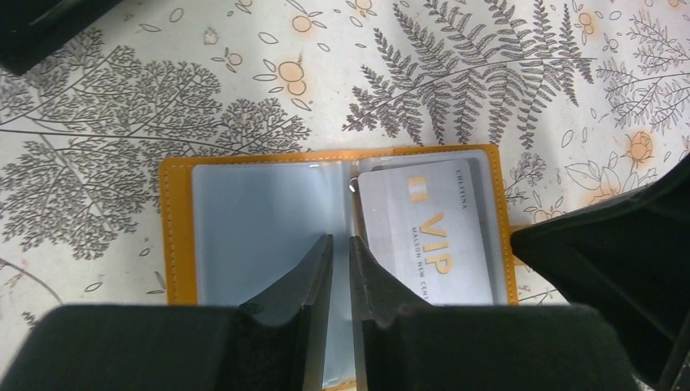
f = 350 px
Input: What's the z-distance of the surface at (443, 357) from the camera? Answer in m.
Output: 0.031 meters.
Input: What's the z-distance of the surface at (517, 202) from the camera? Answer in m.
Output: 0.184 meters.
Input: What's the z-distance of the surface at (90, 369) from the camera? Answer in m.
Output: 0.030 meters.
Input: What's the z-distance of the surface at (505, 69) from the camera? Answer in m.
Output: 0.189 meters.
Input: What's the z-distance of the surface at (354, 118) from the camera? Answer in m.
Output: 0.164 meters.
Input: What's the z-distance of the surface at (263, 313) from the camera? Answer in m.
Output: 0.071 meters.
